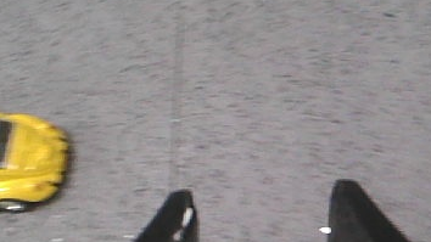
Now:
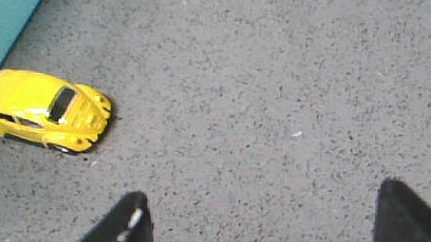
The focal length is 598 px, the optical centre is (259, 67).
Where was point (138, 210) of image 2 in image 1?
on the gripper
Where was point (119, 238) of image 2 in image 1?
on the gripper
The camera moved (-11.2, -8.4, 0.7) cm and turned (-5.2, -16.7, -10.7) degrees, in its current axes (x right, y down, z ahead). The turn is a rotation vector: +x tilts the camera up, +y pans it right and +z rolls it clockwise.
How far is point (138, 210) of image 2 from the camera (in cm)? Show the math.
Same point in image 1: it moves with the camera, so can't triangulate
Depth by eye ~ 10.1 cm
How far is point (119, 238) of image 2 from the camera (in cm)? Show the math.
Same point in image 1: it moves with the camera, so can't triangulate
Depth by eye ~ 9.2 cm
